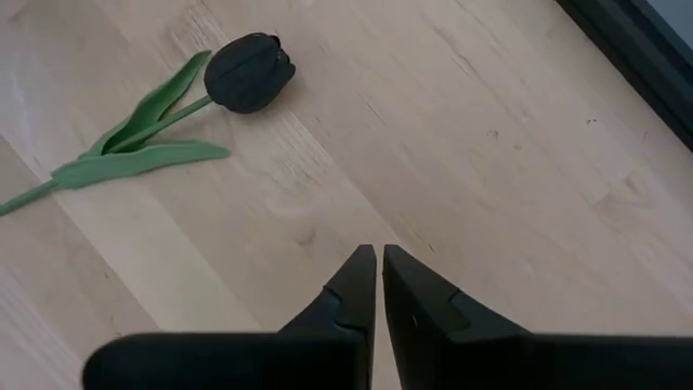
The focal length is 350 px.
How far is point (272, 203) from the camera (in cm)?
19.9
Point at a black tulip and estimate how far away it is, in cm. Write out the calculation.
Position in the image: (249, 72)
Endpoints: (210, 96), (285, 52)
Span in the image = √((285 − 210)² + (96 − 52)²) = 87 px
Physical span ≈ 4.4 cm
Depth = focal length × physical span / span in the image = 350 × 4.4 / 87 = 17.7 cm
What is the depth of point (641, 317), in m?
0.19
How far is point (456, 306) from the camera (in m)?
0.07
